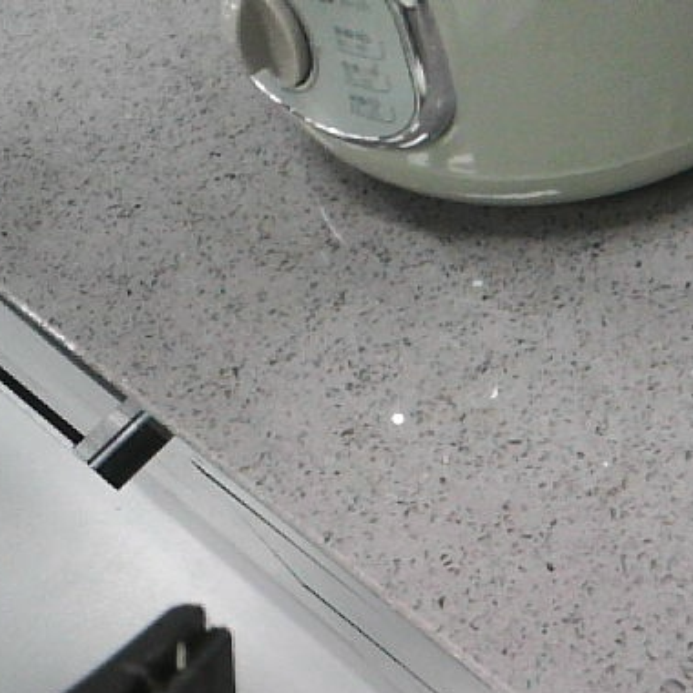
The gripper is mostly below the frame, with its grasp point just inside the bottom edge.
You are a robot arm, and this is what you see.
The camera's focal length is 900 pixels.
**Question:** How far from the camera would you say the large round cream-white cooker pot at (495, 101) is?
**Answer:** Roughly 0.288 m.

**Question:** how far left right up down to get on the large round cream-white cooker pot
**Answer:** 0.006 m to the right; 0.064 m up.

